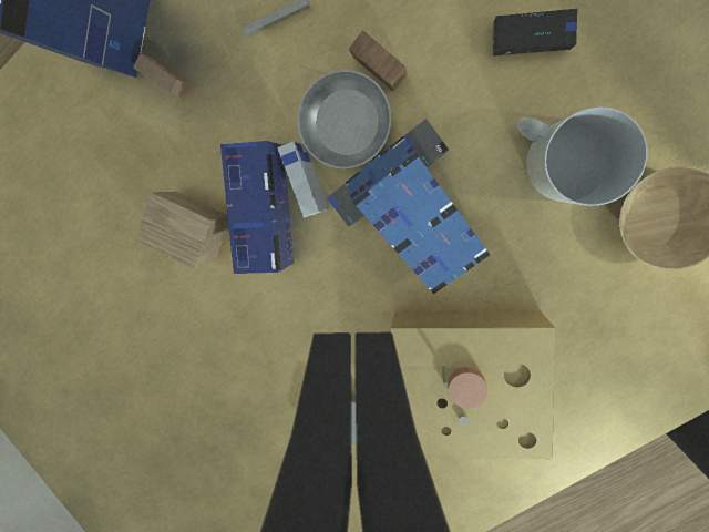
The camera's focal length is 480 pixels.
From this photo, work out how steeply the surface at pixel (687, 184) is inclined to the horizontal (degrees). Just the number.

56

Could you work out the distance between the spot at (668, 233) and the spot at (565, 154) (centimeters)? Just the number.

14

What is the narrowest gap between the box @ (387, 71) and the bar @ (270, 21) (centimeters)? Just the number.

7

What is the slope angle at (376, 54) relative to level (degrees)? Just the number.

0

